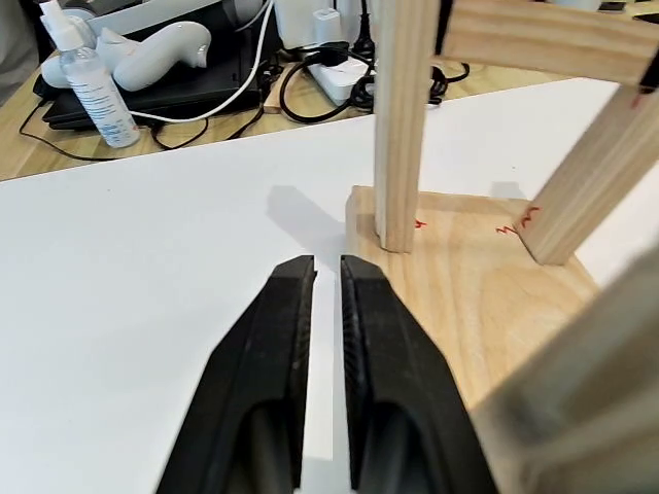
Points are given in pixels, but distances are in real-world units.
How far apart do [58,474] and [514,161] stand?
0.406m

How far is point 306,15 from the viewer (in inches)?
16.17

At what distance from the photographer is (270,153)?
331 mm

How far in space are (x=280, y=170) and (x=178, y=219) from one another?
0.349ft

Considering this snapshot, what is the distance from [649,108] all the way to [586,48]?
39 mm

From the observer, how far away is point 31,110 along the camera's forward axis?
17.22 inches

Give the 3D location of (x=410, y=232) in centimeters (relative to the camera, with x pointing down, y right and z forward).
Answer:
(-1.3, 4.6, 17.2)

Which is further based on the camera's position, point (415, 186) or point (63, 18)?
point (63, 18)

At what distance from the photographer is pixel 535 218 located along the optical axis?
185 millimetres

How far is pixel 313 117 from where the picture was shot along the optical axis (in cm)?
36.9

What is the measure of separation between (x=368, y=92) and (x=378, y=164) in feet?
0.834

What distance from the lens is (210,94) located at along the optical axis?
1.251ft

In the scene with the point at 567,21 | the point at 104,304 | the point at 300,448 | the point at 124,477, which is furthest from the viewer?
the point at 104,304

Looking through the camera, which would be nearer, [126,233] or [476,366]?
[476,366]

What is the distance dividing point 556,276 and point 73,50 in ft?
1.443

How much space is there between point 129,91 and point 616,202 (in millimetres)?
488

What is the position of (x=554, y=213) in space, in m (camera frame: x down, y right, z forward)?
(-0.024, 0.129, 0.177)

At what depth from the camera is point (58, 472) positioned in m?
0.164

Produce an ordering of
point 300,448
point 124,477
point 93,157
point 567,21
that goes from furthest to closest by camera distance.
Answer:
1. point 93,157
2. point 124,477
3. point 567,21
4. point 300,448

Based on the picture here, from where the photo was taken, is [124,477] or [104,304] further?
[104,304]

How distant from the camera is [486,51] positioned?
0.131 meters

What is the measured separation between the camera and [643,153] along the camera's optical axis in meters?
0.143

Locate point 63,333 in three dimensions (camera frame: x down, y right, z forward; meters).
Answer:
(0.054, -0.181, 0.214)
